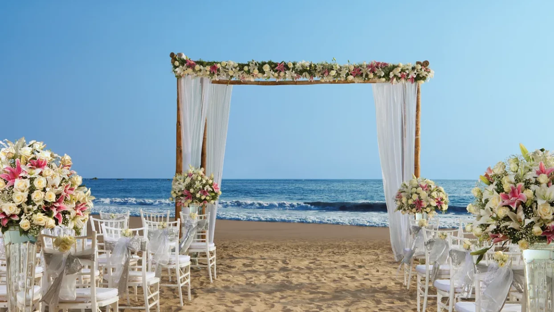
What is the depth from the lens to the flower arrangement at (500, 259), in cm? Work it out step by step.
Edges: (492, 257), (509, 257)
True size across the line of sight ≈ 8.9 cm
Size in pixels = 509 - 492 = 17 px
Focal length ≈ 450 px
Depth = focal length × true size / size in pixels = 450 × 8.9 / 17 = 235.6 cm
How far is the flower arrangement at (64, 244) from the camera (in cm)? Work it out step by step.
Edges: (53, 242), (75, 242)
True size across the line of sight ≈ 14.6 cm
Size in pixels = 75 - 53 = 22 px
Depth = focal length × true size / size in pixels = 450 × 14.6 / 22 = 298.6 cm
